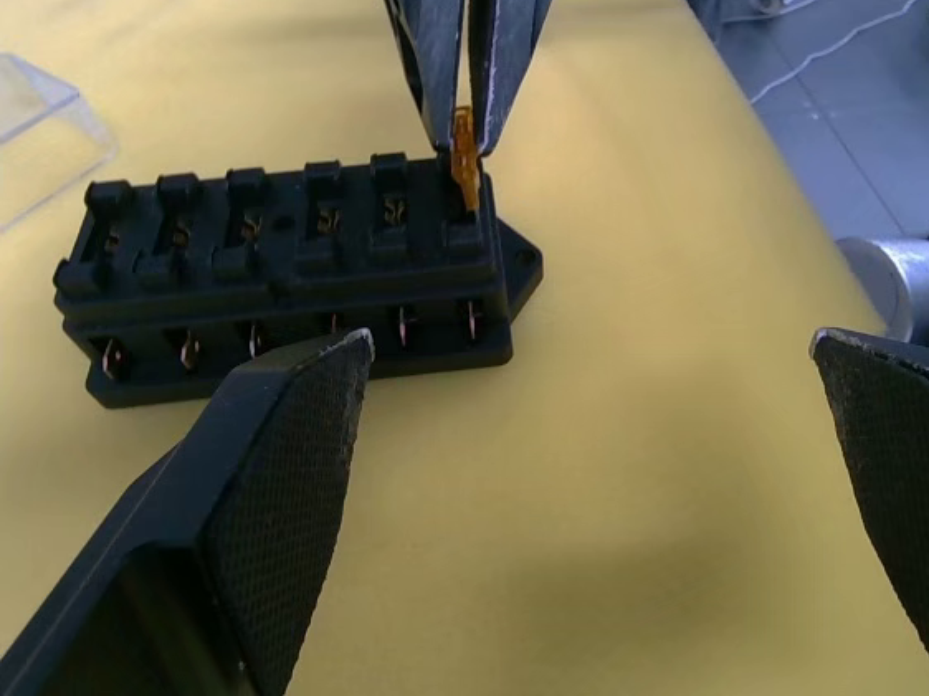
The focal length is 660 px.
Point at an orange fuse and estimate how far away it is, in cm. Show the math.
Position in the image: (462, 161)
Edge pixels: (465, 104), (465, 207)
Size in the image = 207 - 104 = 103 px
Real size ≈ 2.0 cm
Depth = focal length * real size / size in the image = 660 * 2.0 / 103 = 12.8 cm
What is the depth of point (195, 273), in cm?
12.8
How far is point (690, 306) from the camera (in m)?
0.151
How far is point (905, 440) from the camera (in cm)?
7.7
